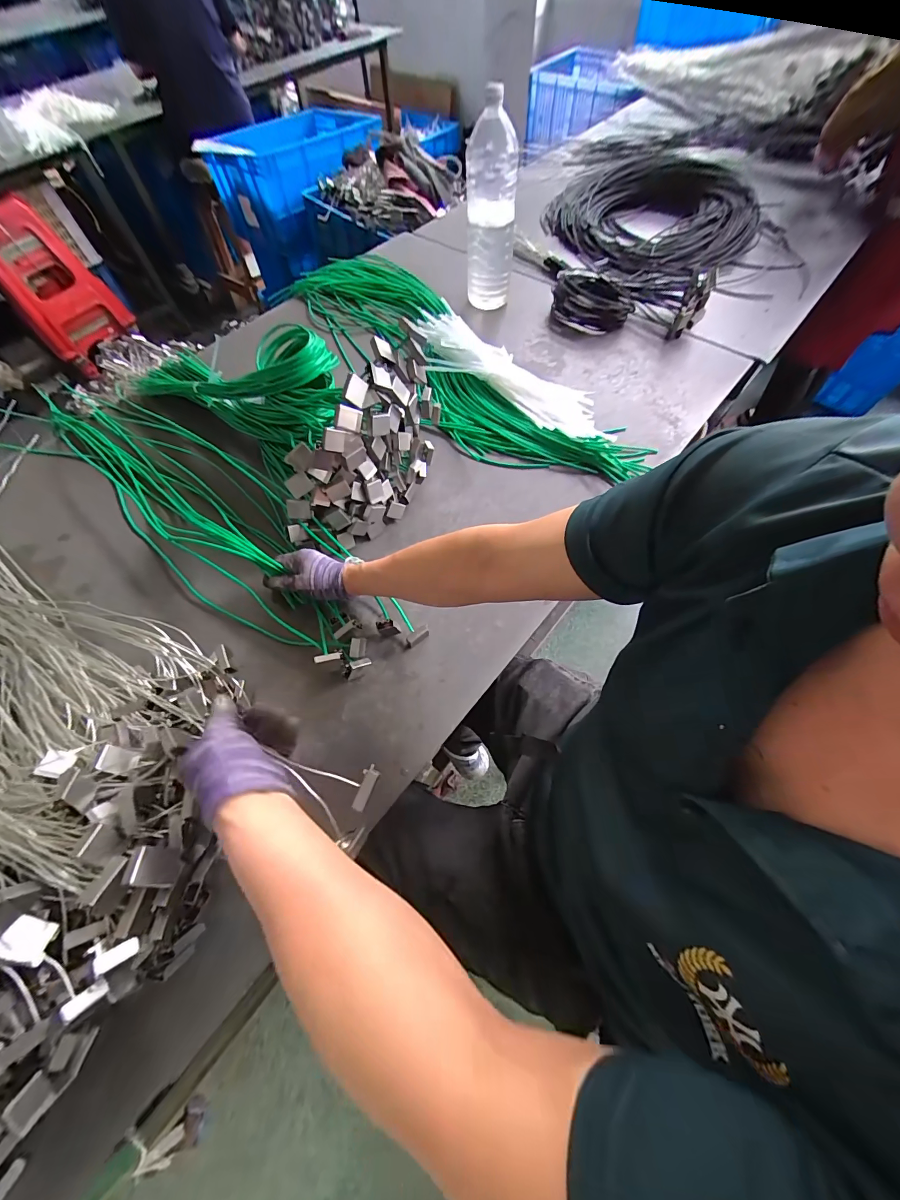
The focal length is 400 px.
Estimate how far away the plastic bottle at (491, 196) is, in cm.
80.5
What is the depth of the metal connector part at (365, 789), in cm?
33.8
